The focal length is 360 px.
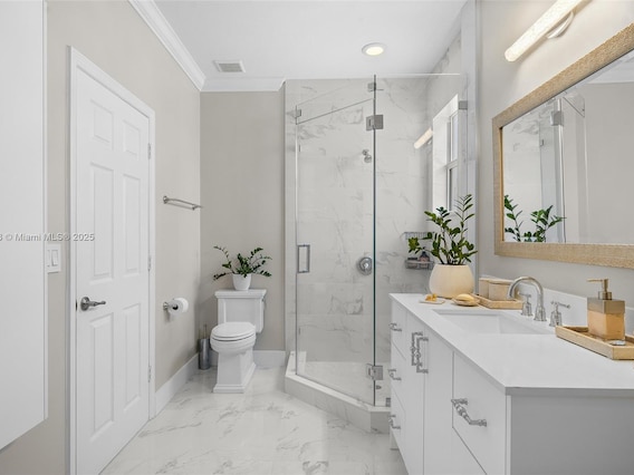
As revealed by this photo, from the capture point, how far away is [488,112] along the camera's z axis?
6.66ft

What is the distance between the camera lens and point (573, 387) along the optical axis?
71 centimetres

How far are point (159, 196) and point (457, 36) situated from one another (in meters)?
2.34

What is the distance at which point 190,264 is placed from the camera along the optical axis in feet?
10.00

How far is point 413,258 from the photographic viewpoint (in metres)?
2.41

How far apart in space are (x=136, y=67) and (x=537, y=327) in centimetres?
246

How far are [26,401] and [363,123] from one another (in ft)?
7.55

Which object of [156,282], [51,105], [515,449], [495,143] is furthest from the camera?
[156,282]

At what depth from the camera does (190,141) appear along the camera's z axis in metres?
3.06

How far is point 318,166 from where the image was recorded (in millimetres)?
2771

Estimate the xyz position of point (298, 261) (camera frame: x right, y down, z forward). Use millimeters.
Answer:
(-152, 193, 2874)

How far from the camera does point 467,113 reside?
2.23 meters

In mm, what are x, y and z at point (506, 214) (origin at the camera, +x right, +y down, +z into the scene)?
(939, -114, 1796)

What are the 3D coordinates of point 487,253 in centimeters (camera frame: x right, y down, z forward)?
(96, 9, 204)

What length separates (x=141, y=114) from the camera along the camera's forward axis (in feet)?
7.14

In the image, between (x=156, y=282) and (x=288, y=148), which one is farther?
(x=288, y=148)

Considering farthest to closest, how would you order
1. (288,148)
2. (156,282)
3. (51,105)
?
1. (288,148)
2. (156,282)
3. (51,105)

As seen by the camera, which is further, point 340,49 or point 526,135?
point 340,49

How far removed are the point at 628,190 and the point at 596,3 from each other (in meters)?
0.67

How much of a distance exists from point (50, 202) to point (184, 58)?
6.10ft

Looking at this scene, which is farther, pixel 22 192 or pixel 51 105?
pixel 51 105

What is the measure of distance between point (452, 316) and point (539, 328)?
1.12ft

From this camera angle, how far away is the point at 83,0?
1.62m
